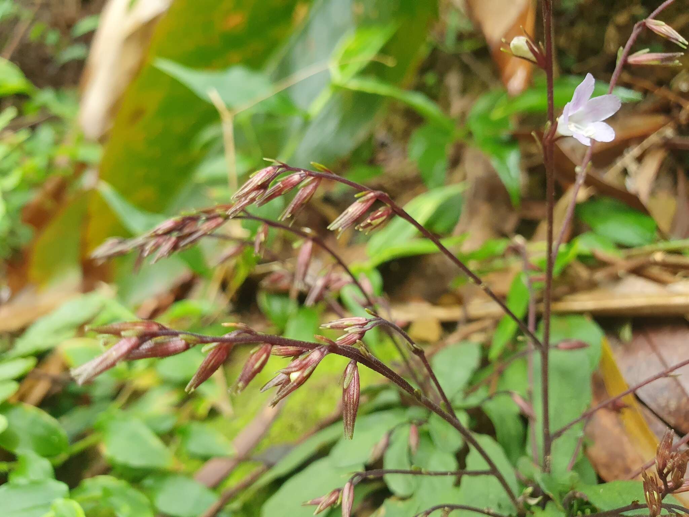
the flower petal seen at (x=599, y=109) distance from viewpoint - 11 cm.
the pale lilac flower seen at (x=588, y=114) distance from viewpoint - 11 cm.
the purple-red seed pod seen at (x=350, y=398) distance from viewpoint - 9 cm.
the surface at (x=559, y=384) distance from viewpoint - 16 cm.
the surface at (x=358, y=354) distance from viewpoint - 9 cm.
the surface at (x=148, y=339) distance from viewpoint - 9 cm.
